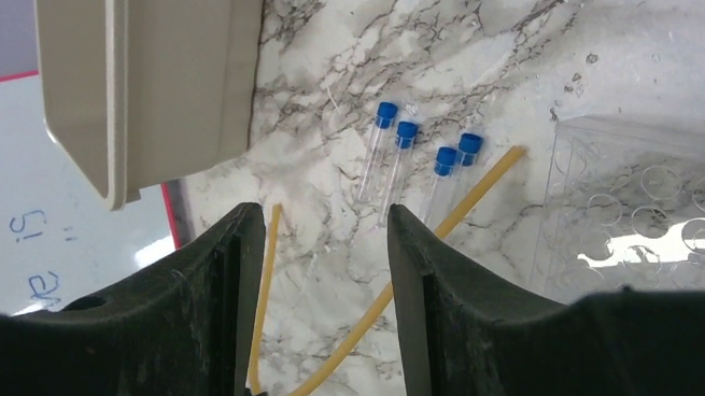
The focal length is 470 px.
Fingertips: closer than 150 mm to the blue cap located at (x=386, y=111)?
No.
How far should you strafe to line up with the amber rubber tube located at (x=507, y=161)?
11 cm right.
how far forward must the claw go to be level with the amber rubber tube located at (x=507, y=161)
9 cm.
